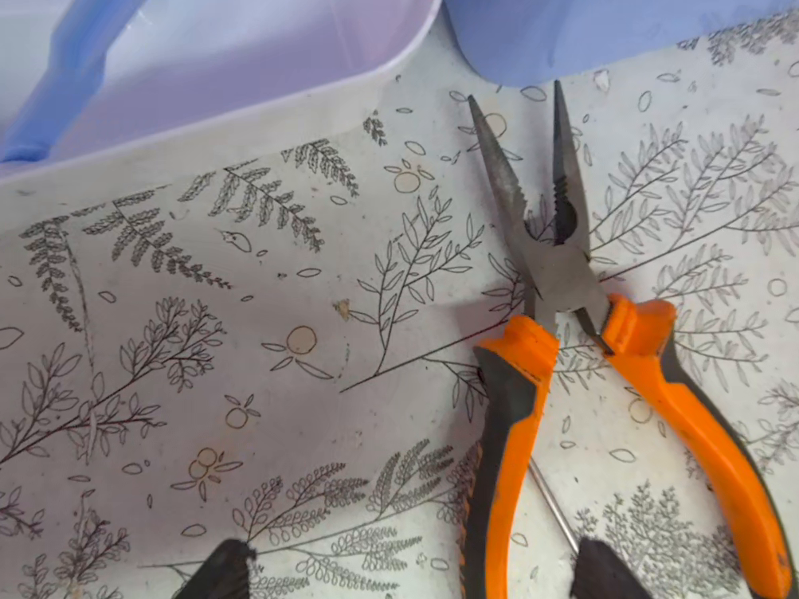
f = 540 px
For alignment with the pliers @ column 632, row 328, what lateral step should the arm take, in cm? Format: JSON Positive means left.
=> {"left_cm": -6}
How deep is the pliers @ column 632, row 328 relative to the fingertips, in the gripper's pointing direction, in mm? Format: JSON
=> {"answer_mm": 66}
